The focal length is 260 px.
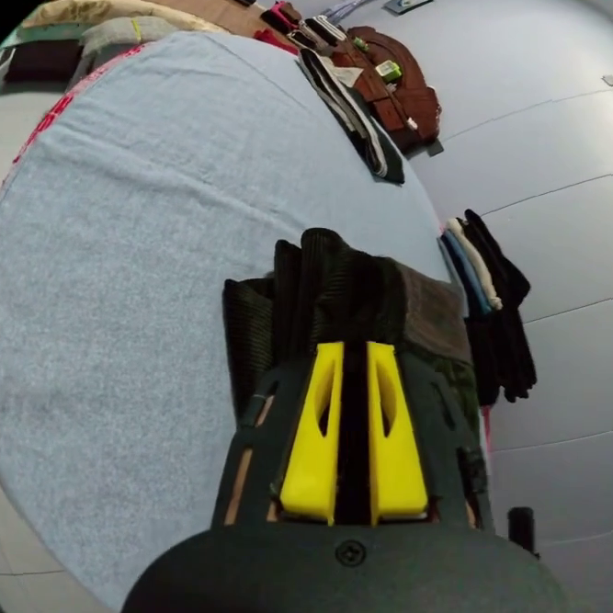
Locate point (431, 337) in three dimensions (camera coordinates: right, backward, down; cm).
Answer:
(13.9, -26.4, 3.2)

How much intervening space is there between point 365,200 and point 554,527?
181.9cm

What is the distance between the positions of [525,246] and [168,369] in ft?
4.991

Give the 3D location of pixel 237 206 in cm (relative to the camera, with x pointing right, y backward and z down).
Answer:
(-6.7, -24.2, -9.7)

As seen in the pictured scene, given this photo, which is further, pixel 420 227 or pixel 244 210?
pixel 420 227

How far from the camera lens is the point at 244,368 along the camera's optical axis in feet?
0.581

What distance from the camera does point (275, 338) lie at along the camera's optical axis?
0.189 metres

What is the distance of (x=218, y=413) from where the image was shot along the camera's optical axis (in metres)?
0.164

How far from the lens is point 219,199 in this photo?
22.8cm

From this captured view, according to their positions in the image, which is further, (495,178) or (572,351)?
(495,178)

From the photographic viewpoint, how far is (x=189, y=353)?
0.544 feet

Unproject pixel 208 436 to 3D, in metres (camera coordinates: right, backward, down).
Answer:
(-0.068, -0.152, 0.082)

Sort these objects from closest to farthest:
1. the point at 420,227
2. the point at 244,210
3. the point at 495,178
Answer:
the point at 244,210, the point at 420,227, the point at 495,178

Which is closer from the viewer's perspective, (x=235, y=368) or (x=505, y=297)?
(x=235, y=368)

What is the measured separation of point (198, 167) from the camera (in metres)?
0.221

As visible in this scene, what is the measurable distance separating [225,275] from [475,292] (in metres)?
0.908

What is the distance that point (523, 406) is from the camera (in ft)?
3.006

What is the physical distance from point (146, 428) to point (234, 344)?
0.083 metres

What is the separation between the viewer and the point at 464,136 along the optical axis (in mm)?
1270

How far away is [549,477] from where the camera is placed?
72.3 cm

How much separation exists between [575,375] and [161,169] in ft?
5.083

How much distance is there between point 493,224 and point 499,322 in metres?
0.743

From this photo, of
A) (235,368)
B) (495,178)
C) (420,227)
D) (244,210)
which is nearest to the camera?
(235,368)
